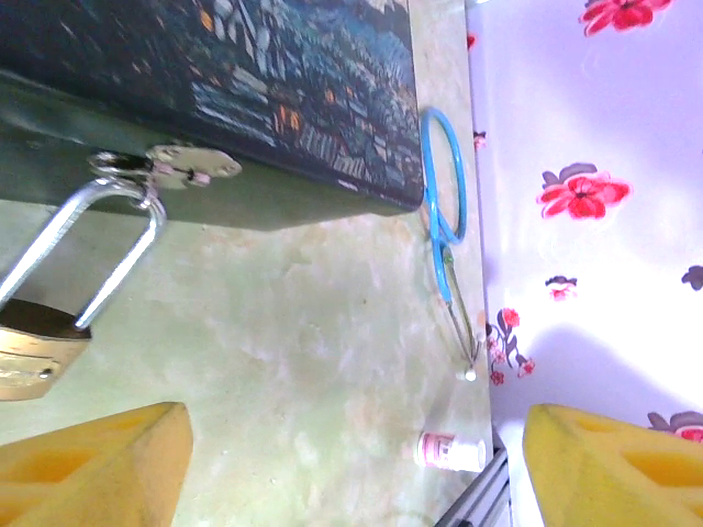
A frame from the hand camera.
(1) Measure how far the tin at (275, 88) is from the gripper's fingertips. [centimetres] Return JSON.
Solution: {"result_cm": 7.9}
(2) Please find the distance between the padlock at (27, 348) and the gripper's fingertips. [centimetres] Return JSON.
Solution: {"result_cm": 8.8}
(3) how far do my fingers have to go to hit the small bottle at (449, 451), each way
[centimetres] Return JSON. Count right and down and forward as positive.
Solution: {"right_cm": 7.7, "down_cm": 23.9, "forward_cm": 16.8}
